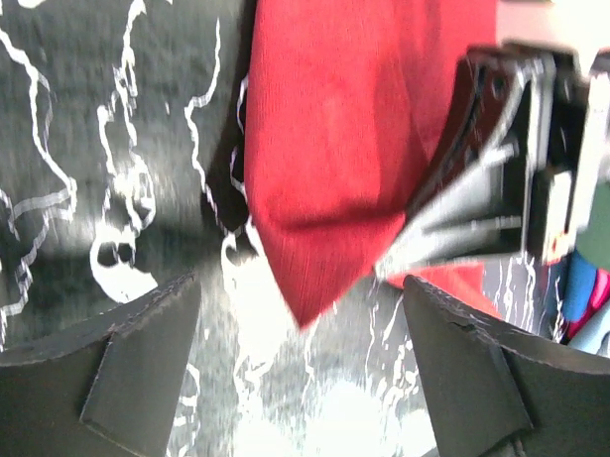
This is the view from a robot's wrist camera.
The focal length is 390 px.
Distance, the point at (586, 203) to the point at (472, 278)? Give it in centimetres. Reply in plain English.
approx 11.8 cm
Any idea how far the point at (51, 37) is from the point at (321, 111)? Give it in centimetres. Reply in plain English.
Close to 11.1 cm.
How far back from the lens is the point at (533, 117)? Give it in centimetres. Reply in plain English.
Depth: 16.6 cm.
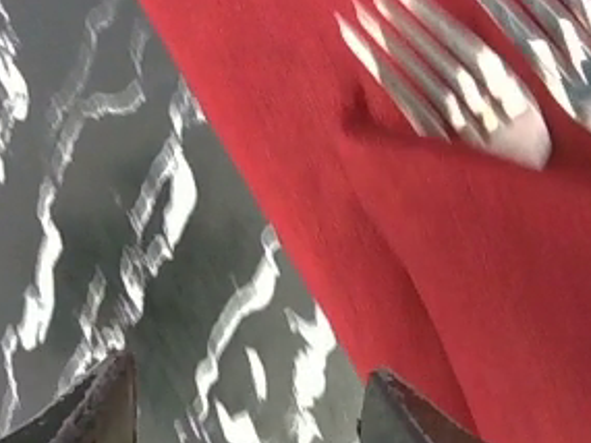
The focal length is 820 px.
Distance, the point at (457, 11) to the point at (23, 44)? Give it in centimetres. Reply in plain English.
approx 18.8 cm
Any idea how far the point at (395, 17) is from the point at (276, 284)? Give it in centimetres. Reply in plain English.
Close to 8.5 cm.
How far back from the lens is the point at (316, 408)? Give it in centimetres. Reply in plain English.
Depth: 23.9 cm.
